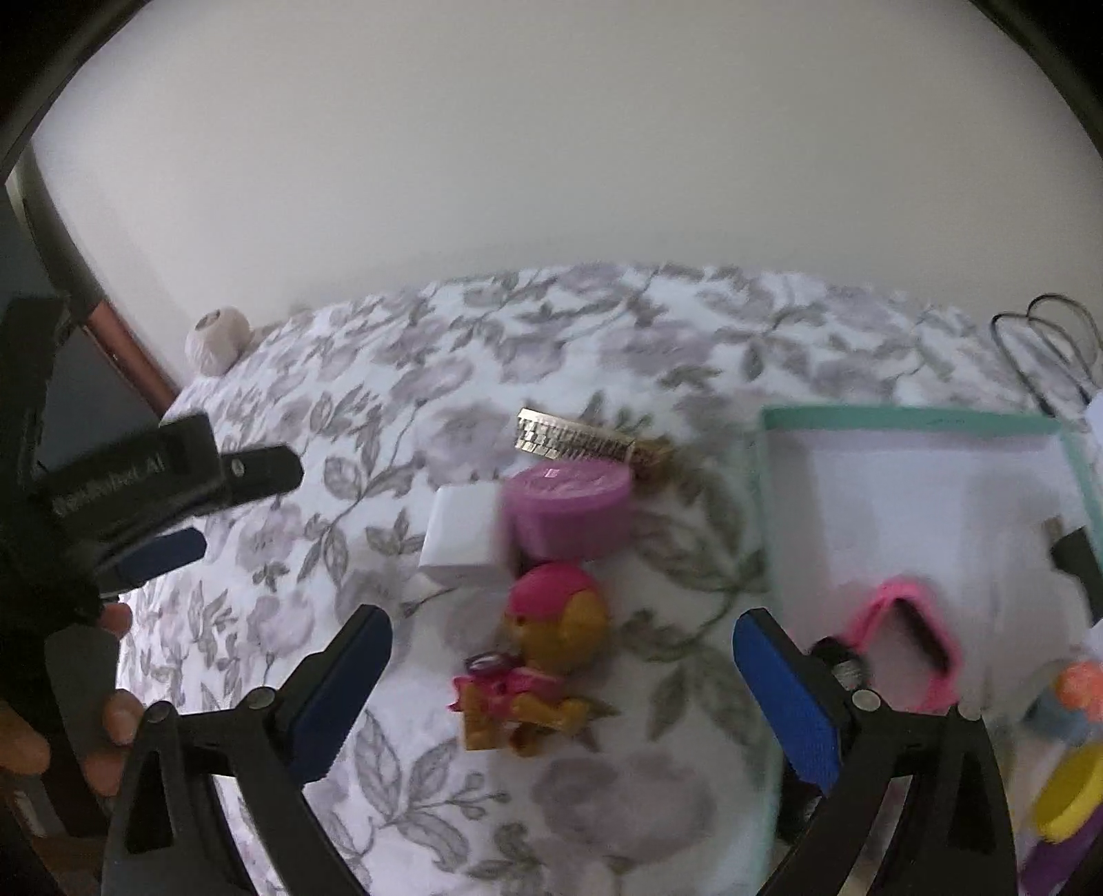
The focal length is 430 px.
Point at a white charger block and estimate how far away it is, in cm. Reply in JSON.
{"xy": [469, 546], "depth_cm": 17.3}
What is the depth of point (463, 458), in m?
0.238
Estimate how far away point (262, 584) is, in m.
0.225
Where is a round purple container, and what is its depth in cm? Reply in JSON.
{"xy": [569, 508], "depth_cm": 15.8}
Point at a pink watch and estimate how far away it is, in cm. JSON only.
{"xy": [905, 595], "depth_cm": 11.6}
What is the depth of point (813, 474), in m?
0.174
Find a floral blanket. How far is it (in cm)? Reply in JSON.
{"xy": [396, 396], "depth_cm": 29.2}
